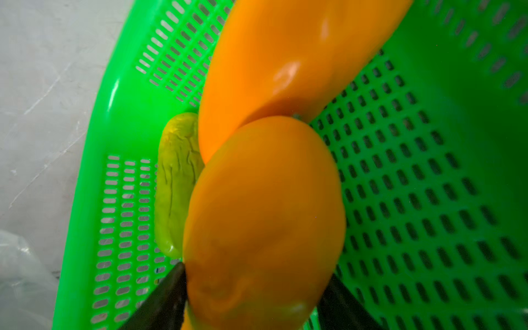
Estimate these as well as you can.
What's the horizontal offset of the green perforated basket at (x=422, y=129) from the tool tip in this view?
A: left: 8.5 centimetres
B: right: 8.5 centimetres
B
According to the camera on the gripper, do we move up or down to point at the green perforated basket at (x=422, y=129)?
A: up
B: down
A
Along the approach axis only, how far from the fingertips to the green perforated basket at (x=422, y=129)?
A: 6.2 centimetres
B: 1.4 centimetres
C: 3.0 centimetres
C
